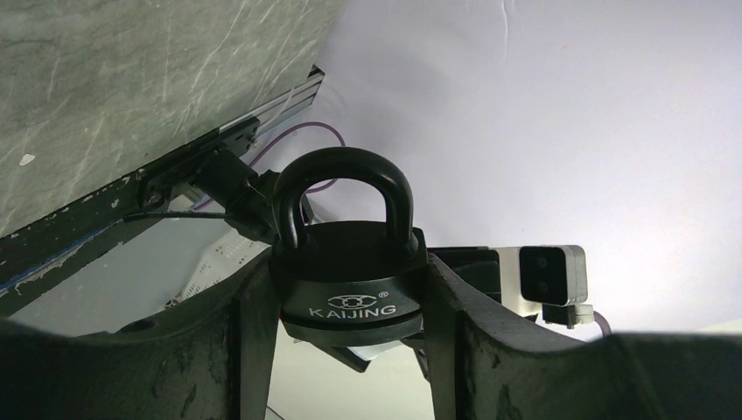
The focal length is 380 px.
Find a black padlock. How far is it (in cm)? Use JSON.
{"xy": [348, 266], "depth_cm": 11.8}
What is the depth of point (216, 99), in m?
0.42
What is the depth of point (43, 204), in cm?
30.1
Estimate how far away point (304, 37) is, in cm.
51.3
